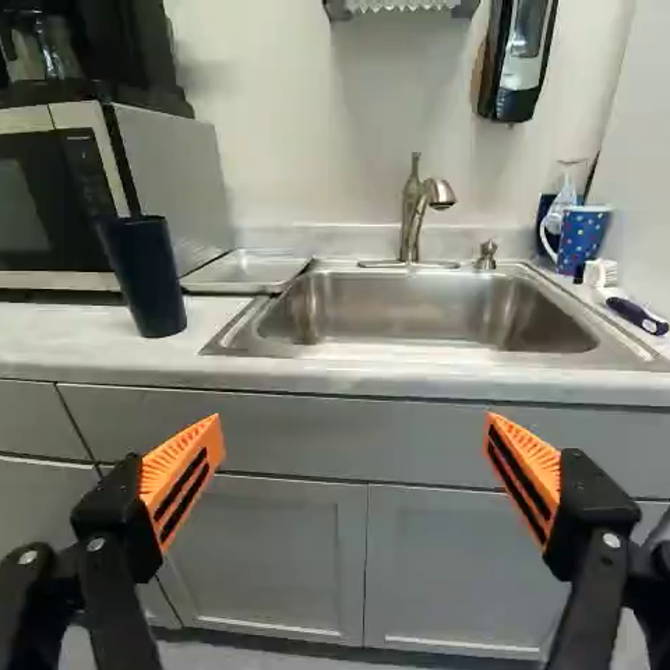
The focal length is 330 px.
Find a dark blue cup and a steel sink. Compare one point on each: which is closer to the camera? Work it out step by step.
Dark blue cup: pixel (144, 277), depth ≈ 45.5 cm
Steel sink: pixel (430, 310), depth ≈ 82.5 cm
Comparison: 45.5 < 82.5
Closer: dark blue cup
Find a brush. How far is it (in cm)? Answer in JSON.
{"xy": [635, 314], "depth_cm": 51.8}
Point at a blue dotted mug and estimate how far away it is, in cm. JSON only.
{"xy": [582, 236], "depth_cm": 71.3}
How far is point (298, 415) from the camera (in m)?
0.45
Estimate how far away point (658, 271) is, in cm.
53.8
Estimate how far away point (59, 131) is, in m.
0.48
